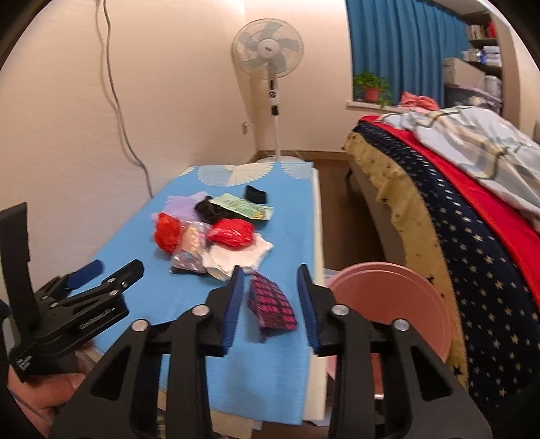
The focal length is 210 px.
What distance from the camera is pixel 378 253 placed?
30.59 inches

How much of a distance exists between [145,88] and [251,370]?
0.691 m

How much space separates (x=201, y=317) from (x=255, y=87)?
168.0 centimetres

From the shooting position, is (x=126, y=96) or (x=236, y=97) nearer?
(x=126, y=96)

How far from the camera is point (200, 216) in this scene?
37.8 cm

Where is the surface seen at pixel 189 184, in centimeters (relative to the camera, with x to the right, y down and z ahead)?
(-25.3, -11.7, 61.0)

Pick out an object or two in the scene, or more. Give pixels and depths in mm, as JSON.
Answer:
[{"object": "table", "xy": [145, 236], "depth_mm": 403}, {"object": "dark pink-patterned wrapper", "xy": [272, 306], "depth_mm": 225}, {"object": "pink bin", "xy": [388, 304], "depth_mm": 355}]

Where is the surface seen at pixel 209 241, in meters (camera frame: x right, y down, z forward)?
(-0.102, 0.033, 0.339)

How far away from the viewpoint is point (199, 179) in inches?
25.12

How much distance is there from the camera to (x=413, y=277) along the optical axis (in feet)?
1.018

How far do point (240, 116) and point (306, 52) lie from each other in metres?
0.722

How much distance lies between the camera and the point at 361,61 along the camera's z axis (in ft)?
4.885

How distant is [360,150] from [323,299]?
0.981 m

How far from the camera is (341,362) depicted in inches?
2.08

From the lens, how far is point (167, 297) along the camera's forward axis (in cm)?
27.7

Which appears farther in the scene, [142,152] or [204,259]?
[142,152]

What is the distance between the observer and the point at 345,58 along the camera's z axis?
1105mm

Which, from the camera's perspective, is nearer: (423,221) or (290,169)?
(423,221)
